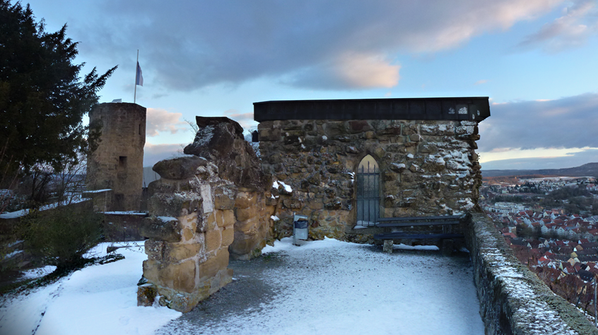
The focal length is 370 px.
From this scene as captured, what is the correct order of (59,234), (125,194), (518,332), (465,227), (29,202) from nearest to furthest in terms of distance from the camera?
(518,332) < (59,234) < (465,227) < (29,202) < (125,194)

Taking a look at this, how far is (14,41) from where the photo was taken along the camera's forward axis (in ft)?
28.5

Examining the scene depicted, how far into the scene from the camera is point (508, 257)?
13.2 feet

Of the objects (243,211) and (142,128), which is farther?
(142,128)

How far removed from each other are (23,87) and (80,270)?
526 cm

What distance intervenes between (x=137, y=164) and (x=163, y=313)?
44.8ft

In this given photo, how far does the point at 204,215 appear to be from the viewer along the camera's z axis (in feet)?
14.1

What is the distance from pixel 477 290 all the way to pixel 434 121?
414 cm

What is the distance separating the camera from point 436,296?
4.59 meters

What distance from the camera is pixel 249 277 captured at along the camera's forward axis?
525cm

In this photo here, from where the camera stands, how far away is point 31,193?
31.5ft

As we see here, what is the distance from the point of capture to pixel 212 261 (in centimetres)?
448

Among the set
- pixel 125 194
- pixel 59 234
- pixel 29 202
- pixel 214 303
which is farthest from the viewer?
pixel 125 194

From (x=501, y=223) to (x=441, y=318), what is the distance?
22.3 ft

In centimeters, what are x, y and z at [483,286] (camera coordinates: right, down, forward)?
(198, 128, 392)

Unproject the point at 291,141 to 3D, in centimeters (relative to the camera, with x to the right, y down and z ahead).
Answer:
(-18, -58, 823)

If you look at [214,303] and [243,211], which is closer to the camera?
[214,303]

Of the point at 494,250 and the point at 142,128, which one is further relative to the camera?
the point at 142,128

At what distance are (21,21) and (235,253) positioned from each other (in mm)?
9081

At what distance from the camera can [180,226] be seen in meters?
3.89

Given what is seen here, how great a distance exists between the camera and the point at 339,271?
5.64 meters

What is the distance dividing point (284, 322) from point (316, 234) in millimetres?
4387

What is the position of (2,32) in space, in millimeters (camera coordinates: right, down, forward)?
(-7181, -3276, 8864)
